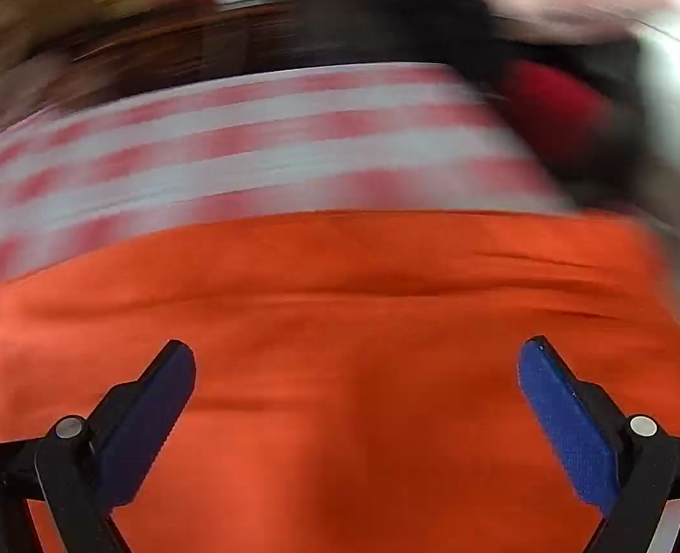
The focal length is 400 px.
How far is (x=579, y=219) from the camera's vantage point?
21.5 centimetres

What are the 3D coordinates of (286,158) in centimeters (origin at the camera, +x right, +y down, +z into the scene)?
(-4.3, -9.4, 30.5)

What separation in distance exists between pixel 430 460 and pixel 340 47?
67.7cm

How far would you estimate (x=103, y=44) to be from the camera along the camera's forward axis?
39.64 inches

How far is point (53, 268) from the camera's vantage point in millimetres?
216

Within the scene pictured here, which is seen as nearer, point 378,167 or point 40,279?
point 40,279

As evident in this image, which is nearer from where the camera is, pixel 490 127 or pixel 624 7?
pixel 490 127

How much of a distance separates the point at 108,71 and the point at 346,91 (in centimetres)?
88.4

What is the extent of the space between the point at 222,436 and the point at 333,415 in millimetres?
51

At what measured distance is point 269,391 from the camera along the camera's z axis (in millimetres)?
177

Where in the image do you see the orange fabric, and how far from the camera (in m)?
(356,321), 0.196 m

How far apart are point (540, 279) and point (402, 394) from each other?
102 millimetres

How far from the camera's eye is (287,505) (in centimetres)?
14.5

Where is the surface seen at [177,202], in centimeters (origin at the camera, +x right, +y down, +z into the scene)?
(-12.1, -5.3, 27.6)

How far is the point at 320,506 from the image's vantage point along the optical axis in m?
0.144

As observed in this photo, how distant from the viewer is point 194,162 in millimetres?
306

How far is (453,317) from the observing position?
7.68 inches

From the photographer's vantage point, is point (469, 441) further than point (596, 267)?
No
